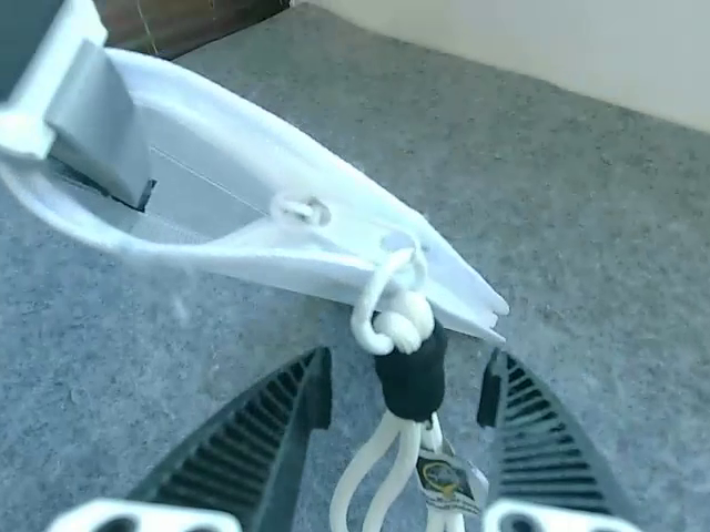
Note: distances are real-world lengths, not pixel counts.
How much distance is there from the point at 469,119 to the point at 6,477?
398 millimetres

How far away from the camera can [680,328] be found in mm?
271

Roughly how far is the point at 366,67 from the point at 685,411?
1.355ft

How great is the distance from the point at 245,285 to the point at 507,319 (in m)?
0.165

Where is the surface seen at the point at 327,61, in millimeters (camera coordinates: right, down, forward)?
(-43, -215, 526)

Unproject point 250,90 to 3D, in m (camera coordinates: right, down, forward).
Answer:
(-0.118, -0.176, 0.501)

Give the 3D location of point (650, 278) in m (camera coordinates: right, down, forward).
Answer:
(0.166, 0.007, 0.296)

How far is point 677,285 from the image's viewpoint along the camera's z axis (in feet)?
0.955

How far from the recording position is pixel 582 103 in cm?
42.7

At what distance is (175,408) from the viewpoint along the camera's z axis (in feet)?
0.885

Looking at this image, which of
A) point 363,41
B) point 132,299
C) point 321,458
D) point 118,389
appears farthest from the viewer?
point 363,41

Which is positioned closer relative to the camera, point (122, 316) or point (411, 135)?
point (122, 316)

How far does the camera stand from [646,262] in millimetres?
305

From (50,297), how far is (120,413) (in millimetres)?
116

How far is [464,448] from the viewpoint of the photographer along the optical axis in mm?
239

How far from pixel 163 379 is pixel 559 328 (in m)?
0.224

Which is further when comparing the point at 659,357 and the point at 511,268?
the point at 511,268

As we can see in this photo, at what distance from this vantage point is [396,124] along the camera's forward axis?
1.422ft

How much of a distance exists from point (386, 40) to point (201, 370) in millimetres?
417

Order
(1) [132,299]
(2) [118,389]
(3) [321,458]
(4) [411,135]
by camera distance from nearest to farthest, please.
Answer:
(3) [321,458]
(2) [118,389]
(1) [132,299]
(4) [411,135]

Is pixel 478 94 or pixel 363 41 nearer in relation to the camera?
pixel 478 94

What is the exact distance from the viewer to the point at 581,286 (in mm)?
297

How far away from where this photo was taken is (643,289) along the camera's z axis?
0.956ft
